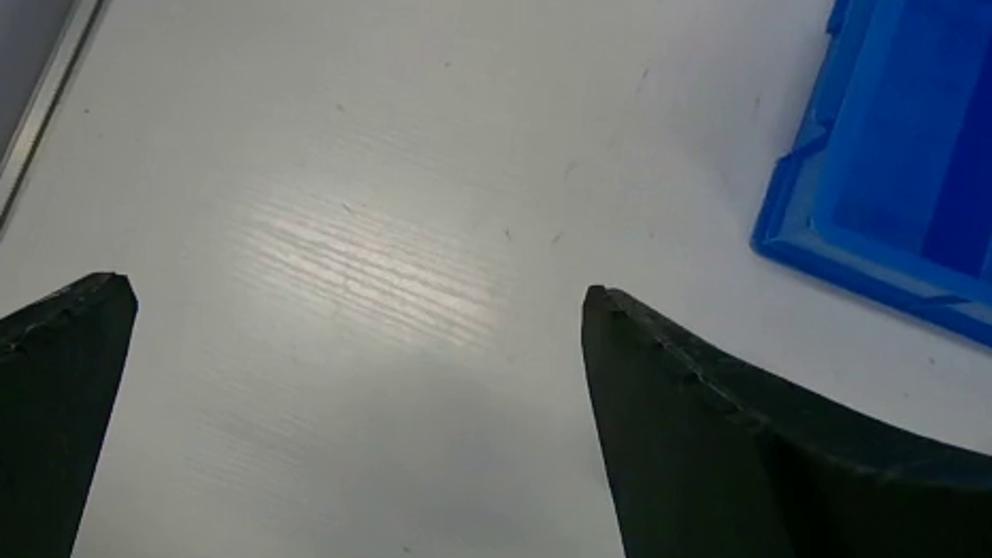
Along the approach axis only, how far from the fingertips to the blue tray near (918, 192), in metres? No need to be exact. 0.21 m forward.
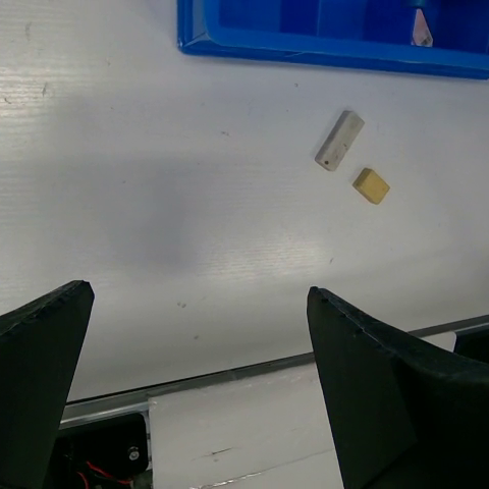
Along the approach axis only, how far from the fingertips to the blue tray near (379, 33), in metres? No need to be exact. 0.27 m forward.
